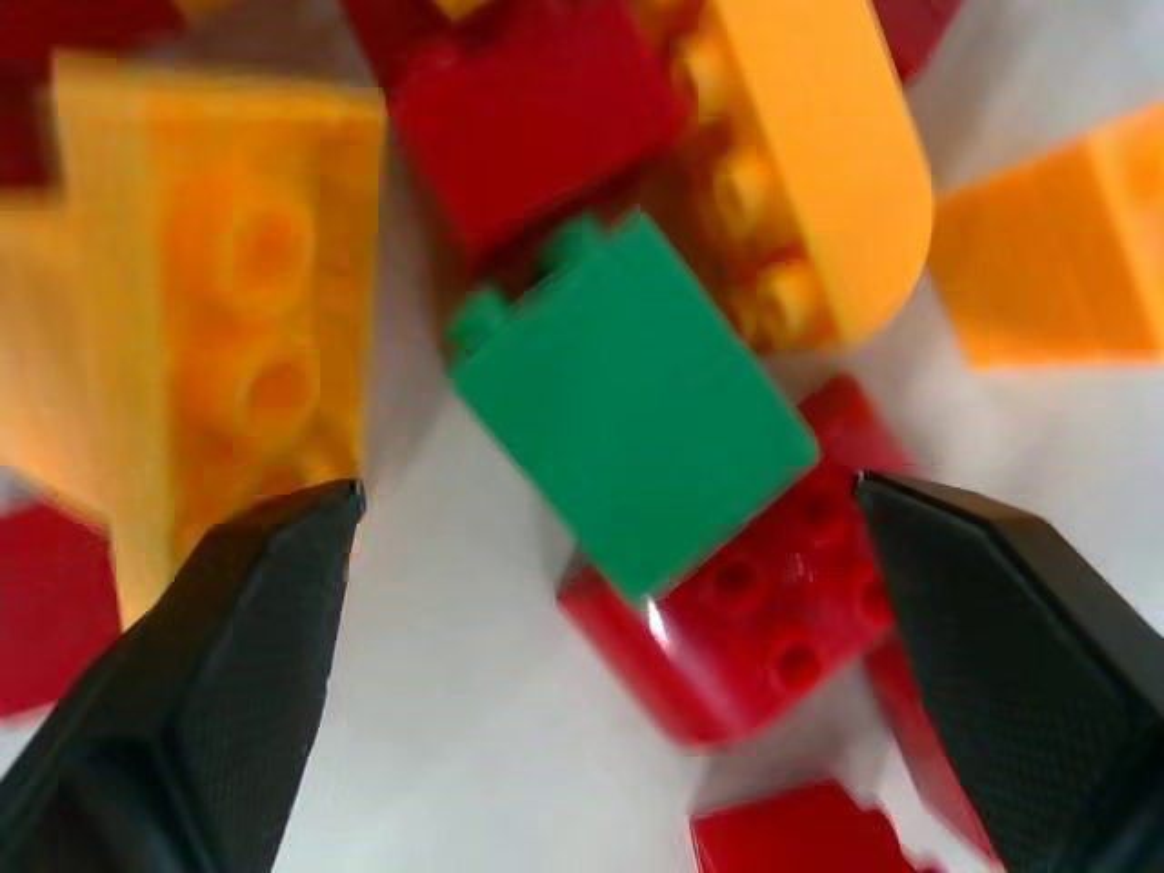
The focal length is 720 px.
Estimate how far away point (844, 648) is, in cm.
10.1
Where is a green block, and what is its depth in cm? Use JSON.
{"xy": [612, 382], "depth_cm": 8.5}
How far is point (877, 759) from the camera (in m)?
0.124
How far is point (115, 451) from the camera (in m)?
0.074
